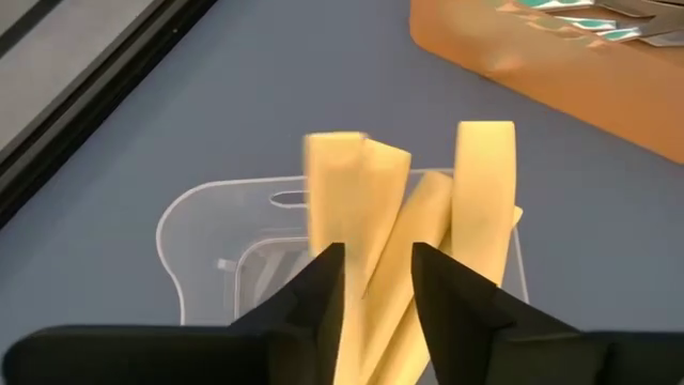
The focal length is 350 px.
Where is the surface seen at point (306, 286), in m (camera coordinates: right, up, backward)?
(-0.008, -0.019, -0.074)

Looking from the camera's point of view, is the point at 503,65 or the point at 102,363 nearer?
the point at 102,363

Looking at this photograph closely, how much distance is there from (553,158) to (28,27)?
14.49 inches

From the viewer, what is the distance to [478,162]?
0.112 meters

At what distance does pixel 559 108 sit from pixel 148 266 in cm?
28.2

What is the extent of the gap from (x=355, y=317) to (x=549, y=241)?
15.4 centimetres

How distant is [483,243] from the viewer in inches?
4.36

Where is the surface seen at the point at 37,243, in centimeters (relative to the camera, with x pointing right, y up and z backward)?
(-18.4, -2.8, -20.4)

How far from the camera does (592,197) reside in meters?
0.219

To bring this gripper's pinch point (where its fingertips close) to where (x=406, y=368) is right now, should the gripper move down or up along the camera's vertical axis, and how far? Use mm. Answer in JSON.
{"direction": "down", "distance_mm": 44}

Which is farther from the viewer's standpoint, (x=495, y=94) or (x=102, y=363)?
(x=495, y=94)

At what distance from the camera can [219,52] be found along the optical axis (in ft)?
0.792

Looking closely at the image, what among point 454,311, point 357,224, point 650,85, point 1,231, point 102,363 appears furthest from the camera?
point 1,231

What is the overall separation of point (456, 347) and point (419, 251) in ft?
0.101

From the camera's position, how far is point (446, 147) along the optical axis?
0.226 metres

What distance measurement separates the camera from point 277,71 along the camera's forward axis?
23.8 centimetres

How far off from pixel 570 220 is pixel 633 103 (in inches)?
3.03

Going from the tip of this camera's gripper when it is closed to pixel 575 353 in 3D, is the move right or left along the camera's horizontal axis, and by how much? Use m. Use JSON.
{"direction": "right", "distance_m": 0.017}

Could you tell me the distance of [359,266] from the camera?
11.8 centimetres

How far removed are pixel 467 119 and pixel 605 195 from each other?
10.0 centimetres

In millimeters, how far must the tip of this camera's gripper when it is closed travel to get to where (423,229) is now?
23

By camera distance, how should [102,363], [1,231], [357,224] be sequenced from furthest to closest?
[1,231]
[357,224]
[102,363]

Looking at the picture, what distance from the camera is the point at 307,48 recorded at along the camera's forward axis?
0.244 metres

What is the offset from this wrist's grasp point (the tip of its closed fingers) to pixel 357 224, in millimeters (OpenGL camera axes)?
(-6, 10, -8)

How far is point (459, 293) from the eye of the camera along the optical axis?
0.072 m

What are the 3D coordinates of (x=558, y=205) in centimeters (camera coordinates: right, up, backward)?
(13.5, -0.6, -21.7)
